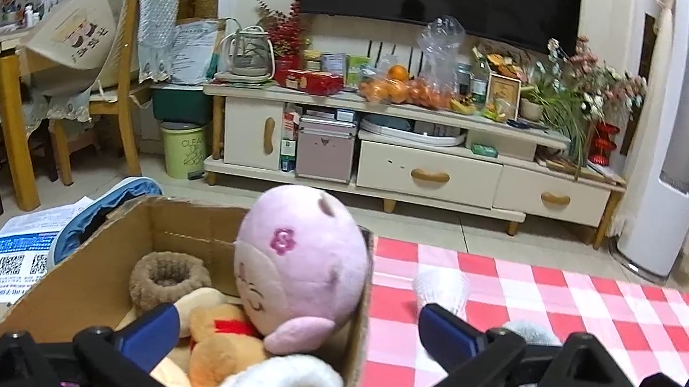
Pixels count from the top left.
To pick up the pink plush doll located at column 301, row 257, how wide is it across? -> 84 mm
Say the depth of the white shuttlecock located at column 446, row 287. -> 318 mm
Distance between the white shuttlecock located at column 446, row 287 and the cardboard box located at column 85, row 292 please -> 296 mm
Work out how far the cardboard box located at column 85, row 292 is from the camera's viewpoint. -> 245 mm
